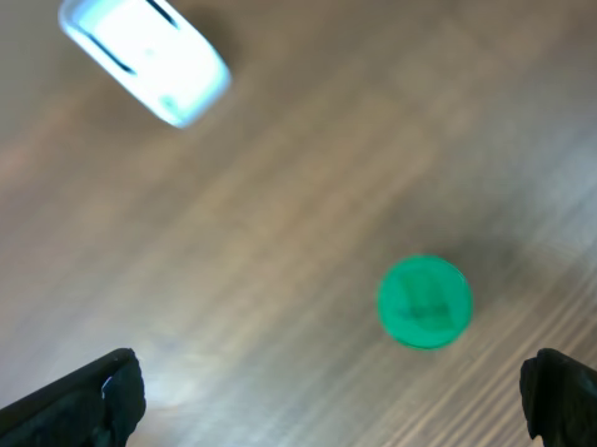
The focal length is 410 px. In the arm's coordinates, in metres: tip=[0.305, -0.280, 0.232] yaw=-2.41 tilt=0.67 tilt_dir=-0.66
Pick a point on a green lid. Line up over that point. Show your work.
Green lid: at (426, 301)
Where the gripper would land: (377, 326)
Offset right in the picture ≈ 0.033 m
Offset up in the picture ≈ 0.019 m
Picture right, in the arm's axes = (cos(yaw), sin(yaw)) = (cos(-2.41), sin(-2.41)) = (-0.744, -0.668)
Picture up, in the arm's axes = (-sin(yaw), cos(yaw)) = (0.668, -0.744)
Move = offset right · picture right + offset up · picture up = 0.033 · (-0.744, -0.668) + 0.019 · (0.668, -0.744) = (-0.012, -0.036) m
Goal = tip + move = (0.305, -0.280) + (-0.012, -0.036) = (0.293, -0.316) m
Length of the move = √((-0.012)² + (-0.036)²) = 0.038 m
Lined up already (within 0.02 m)? 0.038 ≥ 0.02, so no
